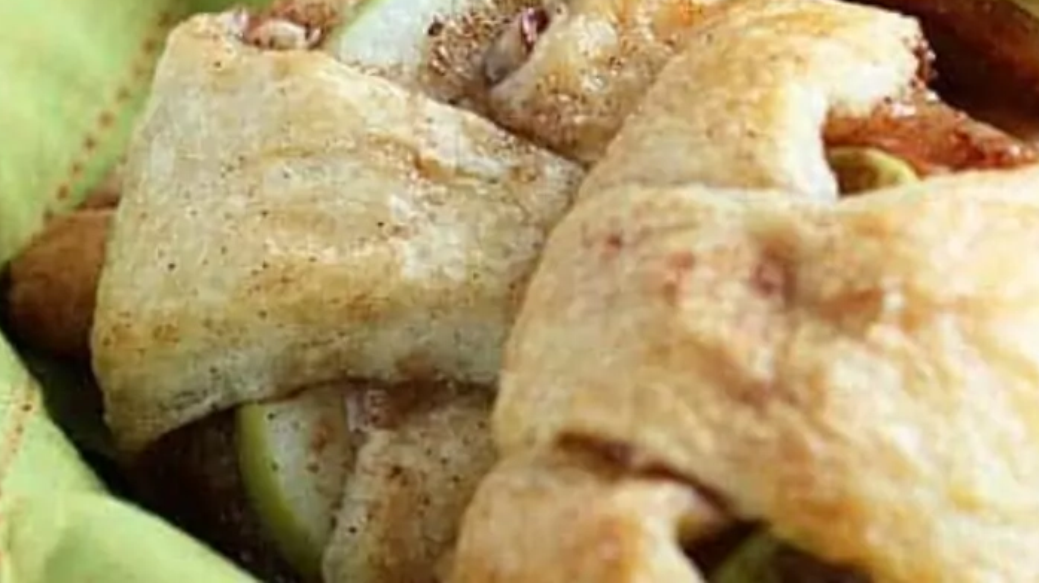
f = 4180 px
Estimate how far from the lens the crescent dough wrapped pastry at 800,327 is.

383 mm

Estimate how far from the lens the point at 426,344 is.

424 mm

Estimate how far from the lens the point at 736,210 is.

390 mm

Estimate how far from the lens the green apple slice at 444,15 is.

453 mm

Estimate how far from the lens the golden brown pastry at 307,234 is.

430 mm

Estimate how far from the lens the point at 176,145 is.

448 mm

